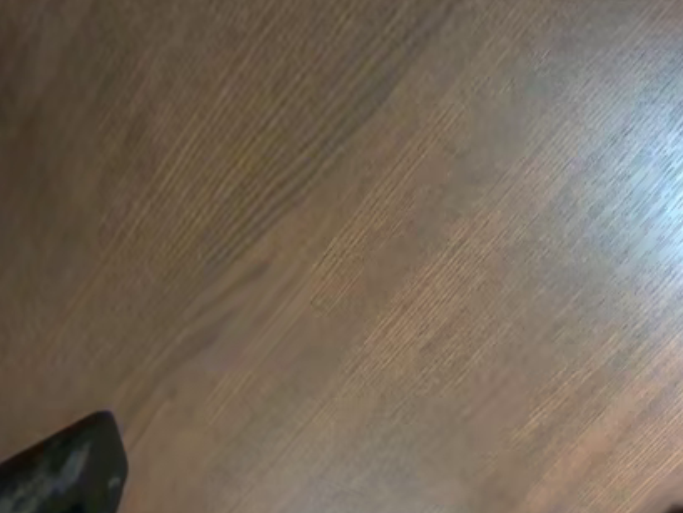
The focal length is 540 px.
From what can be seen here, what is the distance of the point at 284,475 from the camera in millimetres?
345

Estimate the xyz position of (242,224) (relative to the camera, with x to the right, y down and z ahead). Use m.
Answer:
(-0.050, -0.017, 0.292)

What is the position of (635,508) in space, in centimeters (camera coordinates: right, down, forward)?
(19.5, 16.8, 33.9)

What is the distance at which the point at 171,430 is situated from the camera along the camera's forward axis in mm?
338

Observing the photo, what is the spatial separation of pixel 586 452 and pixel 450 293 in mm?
143

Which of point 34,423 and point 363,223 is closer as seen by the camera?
point 363,223

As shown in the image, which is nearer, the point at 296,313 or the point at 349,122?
the point at 349,122

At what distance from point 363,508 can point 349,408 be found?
3.01 inches

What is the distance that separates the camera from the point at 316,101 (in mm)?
267

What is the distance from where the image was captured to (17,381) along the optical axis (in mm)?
334

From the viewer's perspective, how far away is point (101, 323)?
1.041 ft

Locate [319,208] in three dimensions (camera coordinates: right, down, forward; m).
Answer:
(-0.010, -0.025, 0.285)

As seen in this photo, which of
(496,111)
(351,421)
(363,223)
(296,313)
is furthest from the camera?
(351,421)

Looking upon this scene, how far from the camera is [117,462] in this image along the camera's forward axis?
0.298 feet

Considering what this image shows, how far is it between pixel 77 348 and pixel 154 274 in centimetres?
6.5

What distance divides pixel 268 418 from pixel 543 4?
0.888 ft

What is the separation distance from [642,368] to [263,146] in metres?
0.251

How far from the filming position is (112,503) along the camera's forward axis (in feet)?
0.293

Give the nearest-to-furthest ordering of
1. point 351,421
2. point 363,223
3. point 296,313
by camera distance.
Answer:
point 363,223 < point 296,313 < point 351,421

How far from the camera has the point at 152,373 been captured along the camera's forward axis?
326 mm

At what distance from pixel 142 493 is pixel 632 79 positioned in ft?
1.213

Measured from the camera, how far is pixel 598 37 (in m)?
0.246
